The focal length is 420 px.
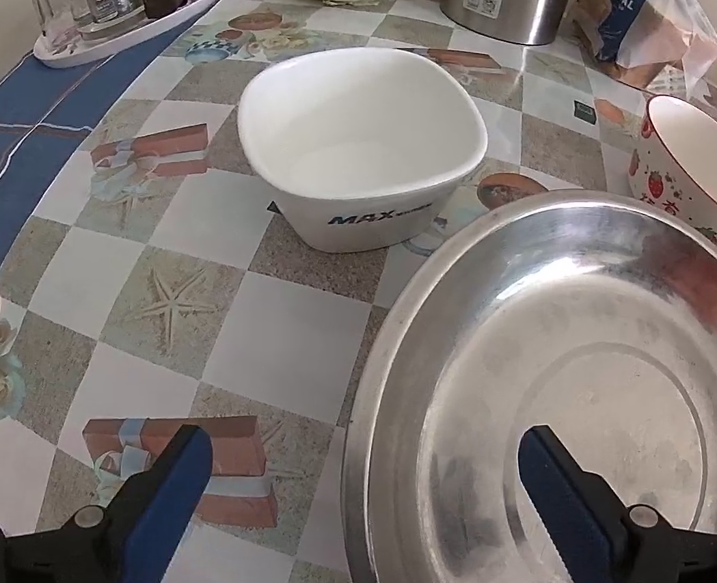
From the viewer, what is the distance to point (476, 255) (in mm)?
148

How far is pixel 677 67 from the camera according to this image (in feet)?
0.881

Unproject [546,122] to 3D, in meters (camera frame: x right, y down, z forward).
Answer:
(0.140, -0.129, 0.276)

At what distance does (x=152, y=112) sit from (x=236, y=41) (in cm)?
11.0

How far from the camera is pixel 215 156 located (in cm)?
25.1

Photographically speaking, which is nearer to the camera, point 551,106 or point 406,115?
point 406,115

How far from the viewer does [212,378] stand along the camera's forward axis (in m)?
0.186

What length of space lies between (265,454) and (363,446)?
76 mm

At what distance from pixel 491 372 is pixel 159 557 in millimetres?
133

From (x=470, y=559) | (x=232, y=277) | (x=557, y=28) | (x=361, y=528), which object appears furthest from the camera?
(x=557, y=28)

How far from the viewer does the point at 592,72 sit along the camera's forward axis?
1.058 ft

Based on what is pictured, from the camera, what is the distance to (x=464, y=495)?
137 millimetres

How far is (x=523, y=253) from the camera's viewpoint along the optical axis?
0.164 m

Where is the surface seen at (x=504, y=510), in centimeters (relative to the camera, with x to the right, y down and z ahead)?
(5.5, 8.1, 13.5)

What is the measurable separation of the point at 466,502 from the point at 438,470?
0.016 metres

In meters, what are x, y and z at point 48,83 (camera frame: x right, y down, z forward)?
(-0.331, -0.229, 0.317)

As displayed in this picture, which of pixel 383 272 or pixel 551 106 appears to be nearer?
pixel 383 272

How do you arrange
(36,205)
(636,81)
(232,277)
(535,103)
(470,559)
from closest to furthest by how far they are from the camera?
(470,559), (232,277), (36,205), (535,103), (636,81)

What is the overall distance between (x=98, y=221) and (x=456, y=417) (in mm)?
237

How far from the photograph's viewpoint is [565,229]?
6.46 inches

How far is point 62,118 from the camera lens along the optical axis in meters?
0.281

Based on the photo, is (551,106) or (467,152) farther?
(551,106)

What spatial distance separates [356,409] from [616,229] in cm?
14.3
